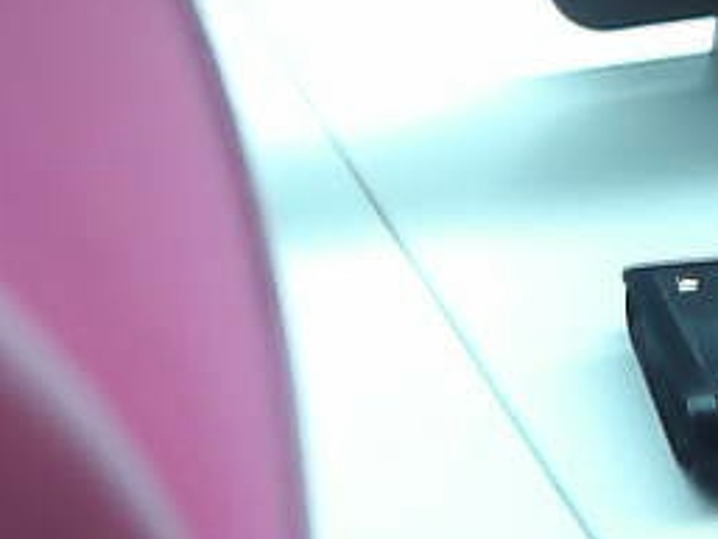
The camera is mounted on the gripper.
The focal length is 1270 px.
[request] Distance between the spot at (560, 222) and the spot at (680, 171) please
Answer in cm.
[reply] About 6.3 cm
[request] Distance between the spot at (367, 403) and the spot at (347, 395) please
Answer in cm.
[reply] About 0.7 cm
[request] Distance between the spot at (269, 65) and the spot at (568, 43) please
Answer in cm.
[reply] About 14.2 cm
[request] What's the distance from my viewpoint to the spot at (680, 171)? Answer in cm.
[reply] About 50.0 cm
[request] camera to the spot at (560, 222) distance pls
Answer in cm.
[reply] About 46.8 cm
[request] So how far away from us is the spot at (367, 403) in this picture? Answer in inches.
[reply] About 14.7 in
